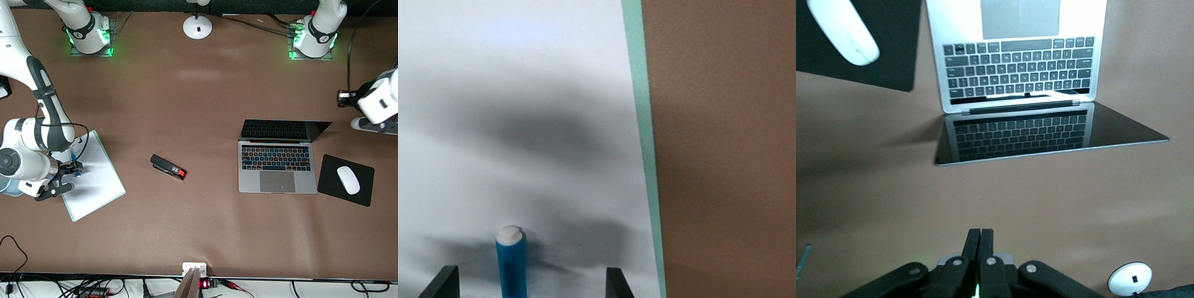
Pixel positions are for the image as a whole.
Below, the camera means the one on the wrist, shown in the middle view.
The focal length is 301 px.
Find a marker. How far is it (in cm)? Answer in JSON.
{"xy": [513, 292], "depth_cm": 17.9}
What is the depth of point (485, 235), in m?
0.182
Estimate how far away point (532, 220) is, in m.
0.179
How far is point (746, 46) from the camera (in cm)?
15.2
